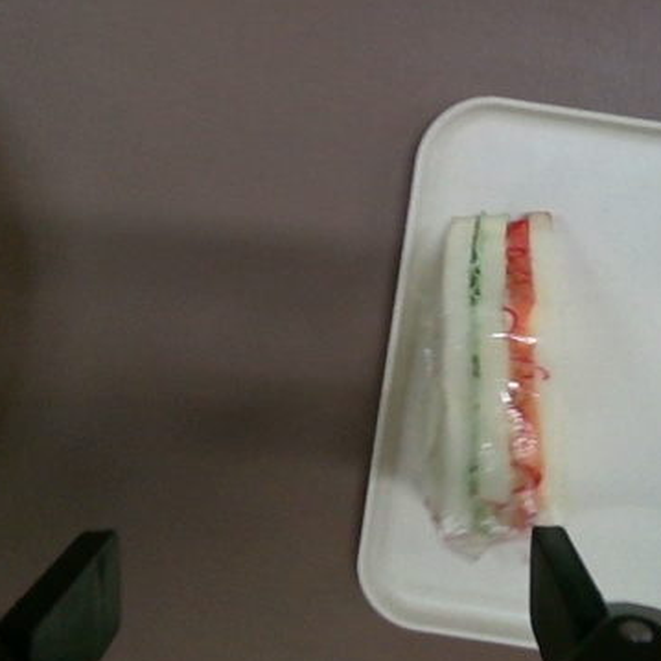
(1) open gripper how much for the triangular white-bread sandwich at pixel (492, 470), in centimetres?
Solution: ~4.6 centimetres
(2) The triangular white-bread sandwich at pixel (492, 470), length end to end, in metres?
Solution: ~0.138 metres
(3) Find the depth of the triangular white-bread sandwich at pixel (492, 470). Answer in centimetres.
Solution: ~26.8 centimetres
